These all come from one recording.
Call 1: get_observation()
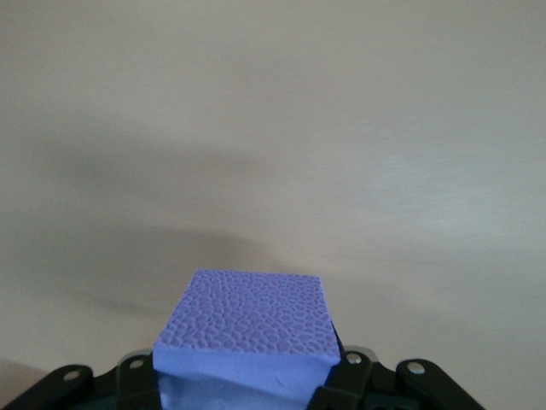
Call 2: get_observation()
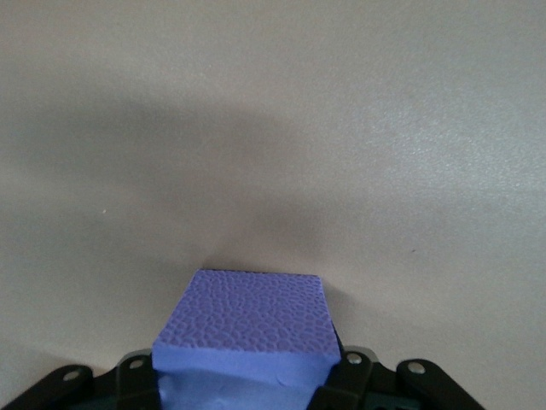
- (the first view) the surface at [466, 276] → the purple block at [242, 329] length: 19.3 centimeters
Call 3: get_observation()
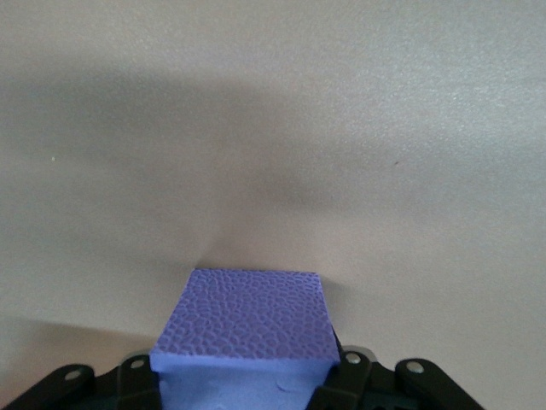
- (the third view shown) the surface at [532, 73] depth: 12.8 centimeters
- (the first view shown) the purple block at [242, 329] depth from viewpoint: 11.2 centimeters
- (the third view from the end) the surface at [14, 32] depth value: 23.2 centimeters
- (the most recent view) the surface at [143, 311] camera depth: 16.6 centimeters
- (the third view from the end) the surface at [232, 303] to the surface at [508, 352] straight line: 22.9 centimeters
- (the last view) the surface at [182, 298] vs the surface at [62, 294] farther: the surface at [62, 294]
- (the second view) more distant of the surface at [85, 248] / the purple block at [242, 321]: the surface at [85, 248]
